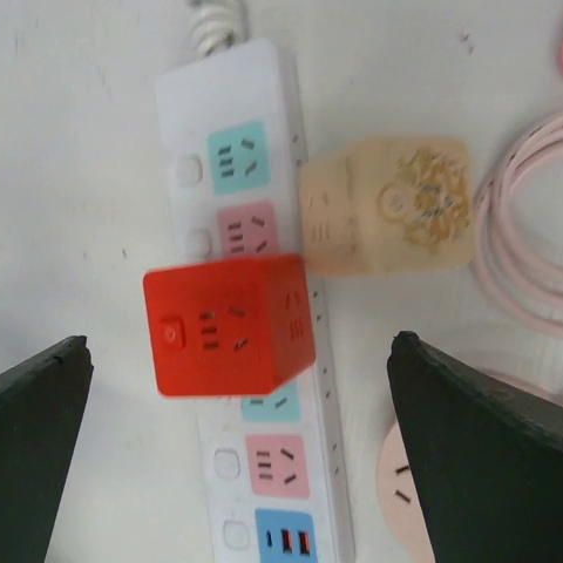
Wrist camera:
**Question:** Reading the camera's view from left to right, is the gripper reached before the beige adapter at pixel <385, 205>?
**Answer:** yes

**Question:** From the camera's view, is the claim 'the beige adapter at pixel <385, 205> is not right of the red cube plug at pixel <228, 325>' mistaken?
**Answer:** yes

